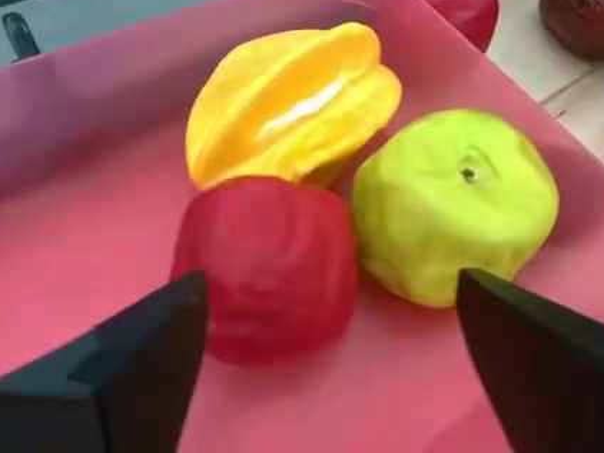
[request] In the camera's view, which way would the green apple need to slide to line up with the red fruit @ [265, 267]: right or left?
[reply] left
[request] To find the green apple in the image after spotting the red fruit @ [265, 267], should I look left or right?
[reply] right
[request] Compared with the green apple, does the yellow starfruit have more room between it and the photo's bottom edge?
[reply] yes
[request] Reading the picture as a north-up map, is the yellow starfruit further north than the green apple?
[reply] yes
